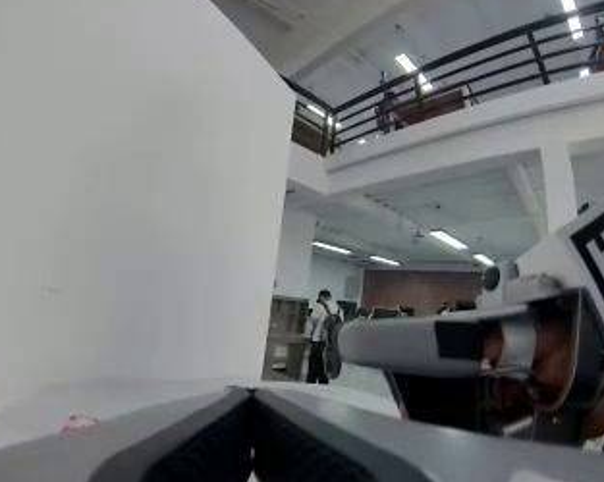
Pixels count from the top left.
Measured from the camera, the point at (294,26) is 4.5 meters away.
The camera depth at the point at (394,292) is 5.8 meters.
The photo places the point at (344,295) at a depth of 5.6 meters.
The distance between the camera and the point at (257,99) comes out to 1.1 meters.
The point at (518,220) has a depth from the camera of 3.8 meters.
